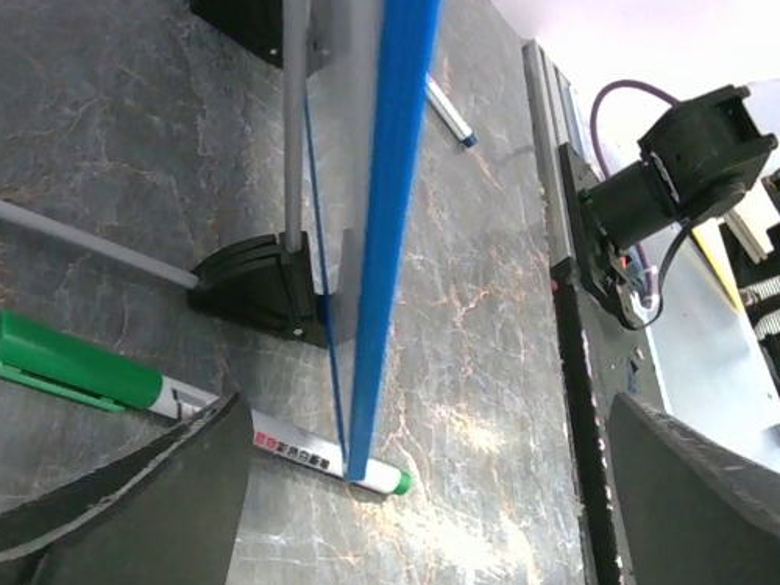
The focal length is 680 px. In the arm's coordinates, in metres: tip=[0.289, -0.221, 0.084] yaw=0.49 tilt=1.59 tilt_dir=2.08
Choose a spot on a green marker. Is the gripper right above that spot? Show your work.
Green marker: pixel (47, 359)
Spot straight below the gripper: (371, 440)
Error right in the picture ~ -0.063 m
Error up in the picture ~ 0.016 m
Picture right, in the arm's axes = (cos(yaw), sin(yaw)) = (cos(0.49), sin(0.49)) = (0.882, 0.471)
Picture up, in the arm's axes = (-sin(yaw), cos(yaw)) = (-0.471, 0.882)
Move = error right * picture right + error up * picture up = -0.063 * (0.882, 0.471) + 0.016 * (-0.471, 0.882) = (-0.063, -0.016) m
New position = tip + move = (0.289, -0.221) + (-0.063, -0.016) = (0.226, -0.237) m
Length of the move = sqrt((-0.063)**2 + (-0.016)**2) = 0.065 m
Lined up (within 0.02 m)? 0.065 >= 0.02, so no
